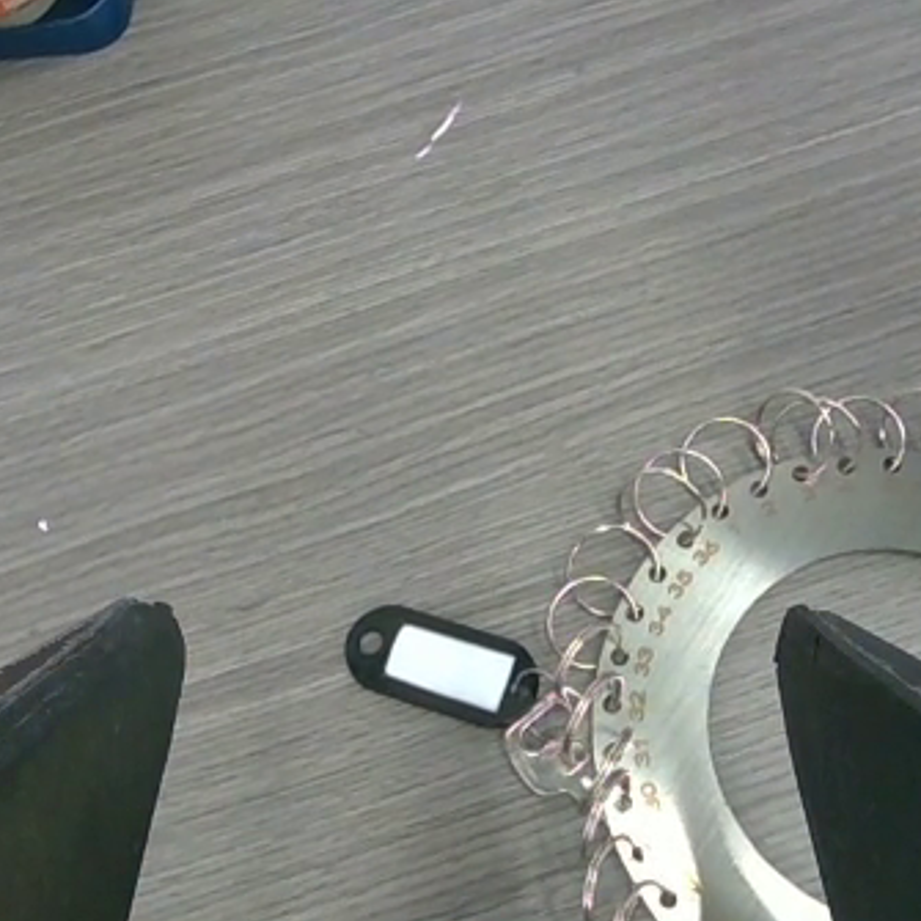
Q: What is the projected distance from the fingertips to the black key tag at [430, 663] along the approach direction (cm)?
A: About 5.5 centimetres.
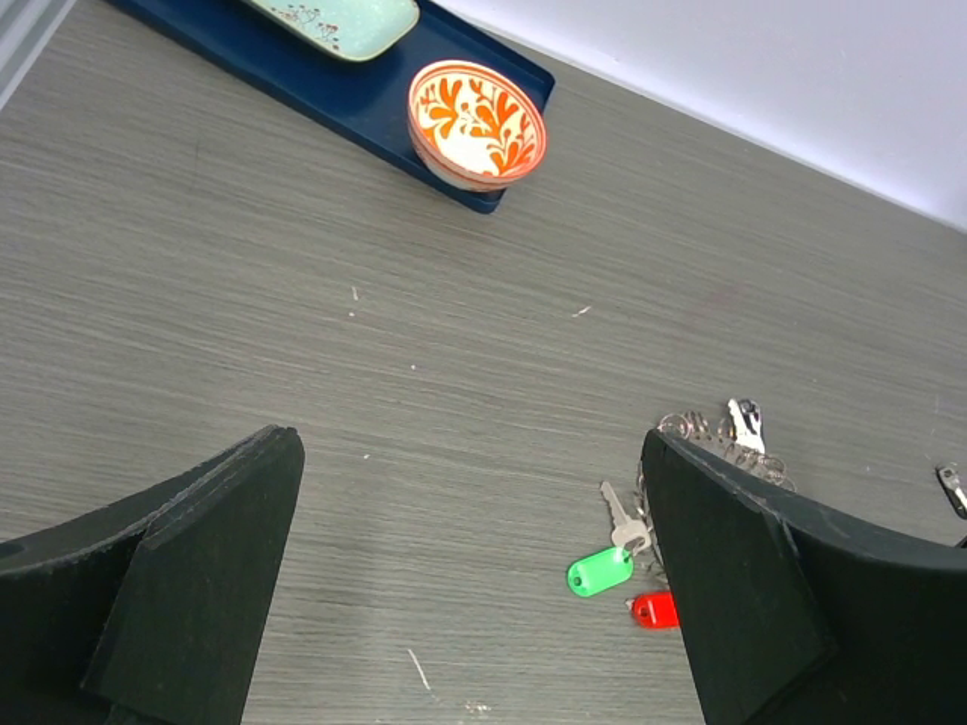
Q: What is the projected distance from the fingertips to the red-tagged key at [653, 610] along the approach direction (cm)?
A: About 4.0 centimetres.
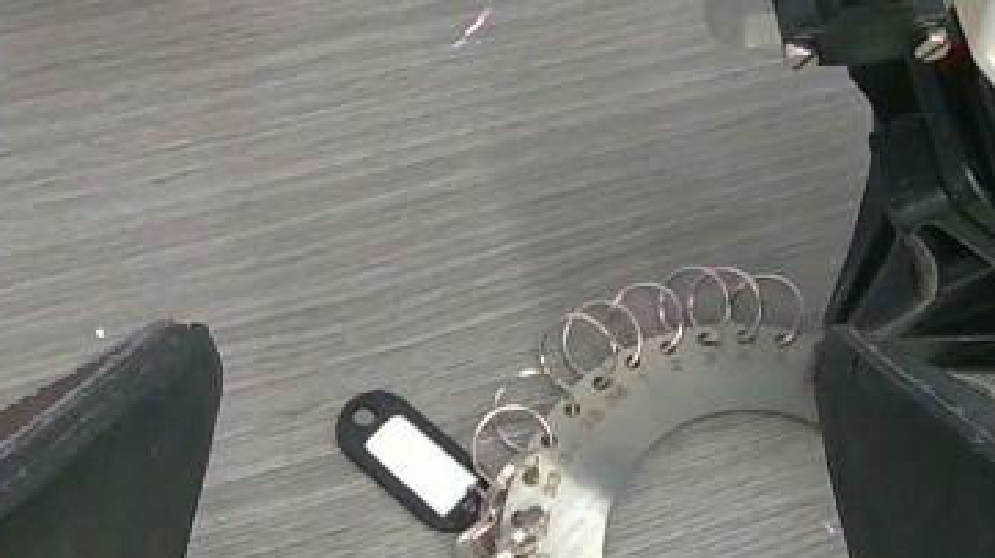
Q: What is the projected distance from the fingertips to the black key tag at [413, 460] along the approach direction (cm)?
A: About 5.4 centimetres.
